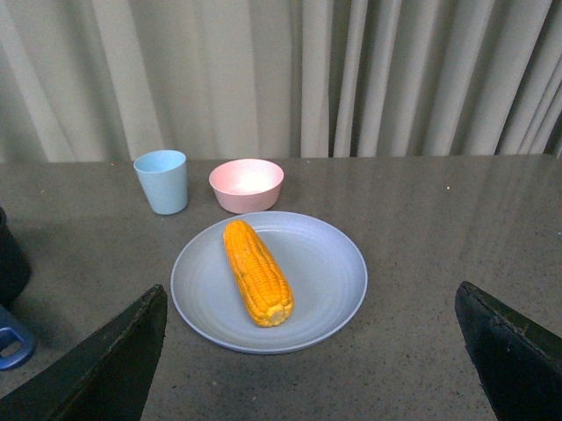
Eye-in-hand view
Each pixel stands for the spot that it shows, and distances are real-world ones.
Straight-line distance, point (115, 42) to point (170, 345)? -> 20.0 inches.
Compare the depth of point (251, 112) and point (112, 287); which is closer to the camera? -> Point (112, 287).
how far away is point (170, 345) from the camera in this shot -> 13.8 inches.
